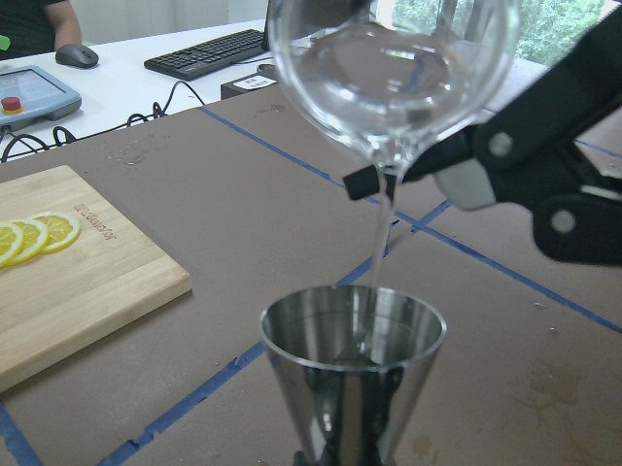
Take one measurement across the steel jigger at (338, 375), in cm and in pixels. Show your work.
Physical size ≈ 3.9 cm
Opposite edges: (276, 375), (426, 375)
Size in pixels = 426 − 276 = 150 px
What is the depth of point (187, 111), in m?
0.678
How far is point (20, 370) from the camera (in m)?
0.302
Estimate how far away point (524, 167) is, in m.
0.093
